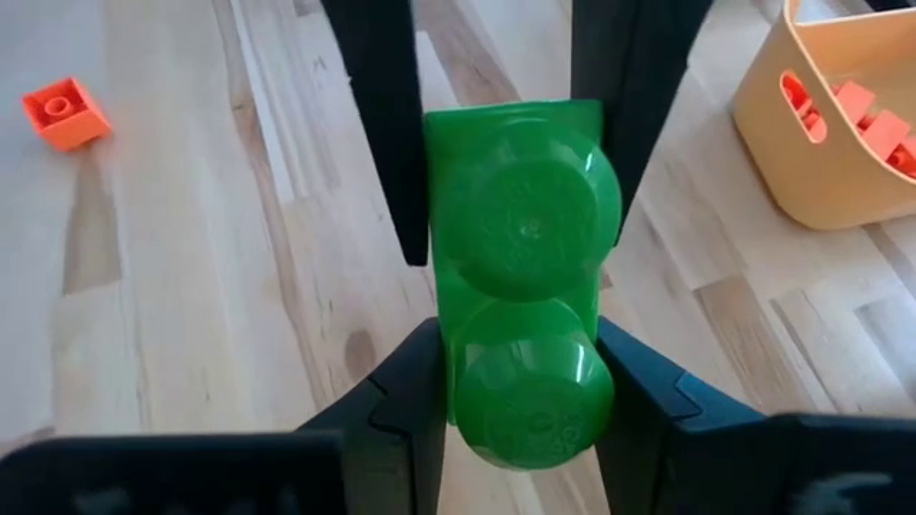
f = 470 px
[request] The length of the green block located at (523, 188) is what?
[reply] 6.4 cm
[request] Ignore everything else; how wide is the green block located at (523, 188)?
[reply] 3.0 cm
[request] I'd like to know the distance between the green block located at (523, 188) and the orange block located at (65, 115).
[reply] 33.2 cm
